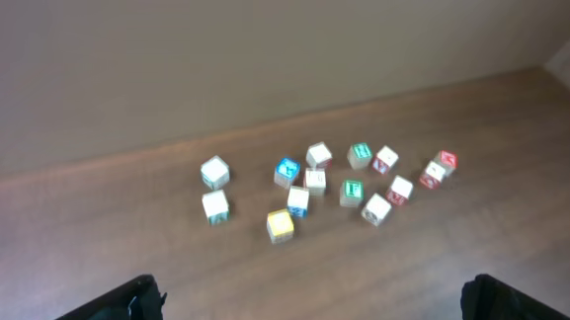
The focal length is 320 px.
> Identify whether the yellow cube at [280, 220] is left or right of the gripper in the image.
Left
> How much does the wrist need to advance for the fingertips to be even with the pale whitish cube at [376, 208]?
34.2 cm
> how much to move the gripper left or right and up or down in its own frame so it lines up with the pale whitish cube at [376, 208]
8.9 cm right, 18.0 cm down
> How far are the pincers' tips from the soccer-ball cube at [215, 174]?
40.8 cm
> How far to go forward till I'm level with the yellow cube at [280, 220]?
30.5 cm
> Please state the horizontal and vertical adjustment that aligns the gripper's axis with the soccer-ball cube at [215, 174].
15.0 cm left, 13.0 cm down
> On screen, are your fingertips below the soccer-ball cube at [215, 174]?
Yes
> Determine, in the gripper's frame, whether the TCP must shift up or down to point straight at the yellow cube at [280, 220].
Down
